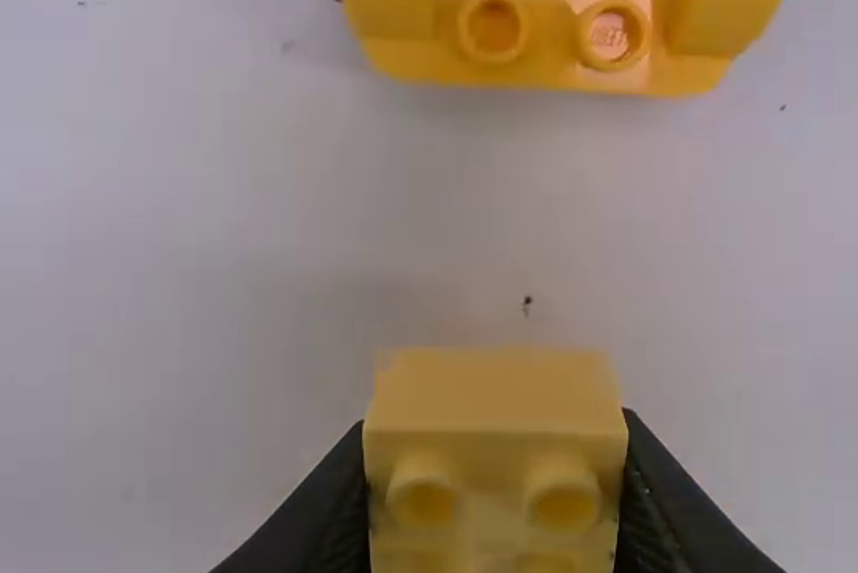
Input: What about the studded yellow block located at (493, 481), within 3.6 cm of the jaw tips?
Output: Yes
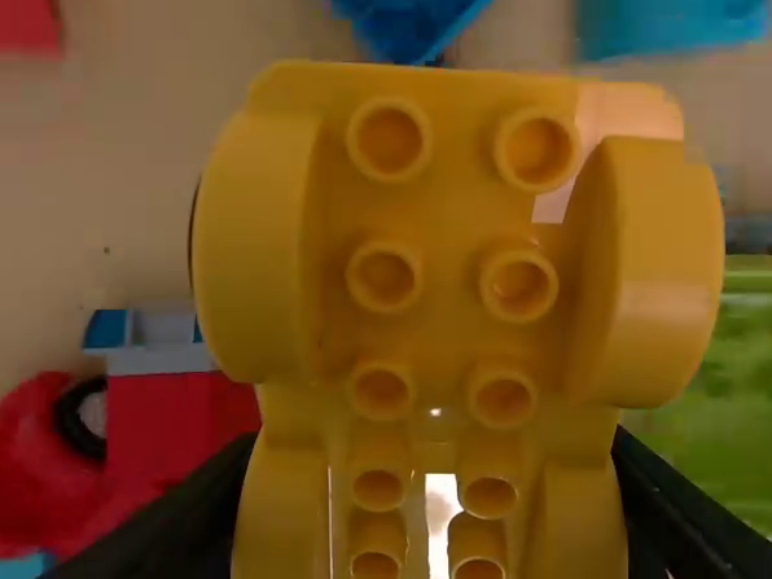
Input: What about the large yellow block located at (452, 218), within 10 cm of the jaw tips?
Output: Yes
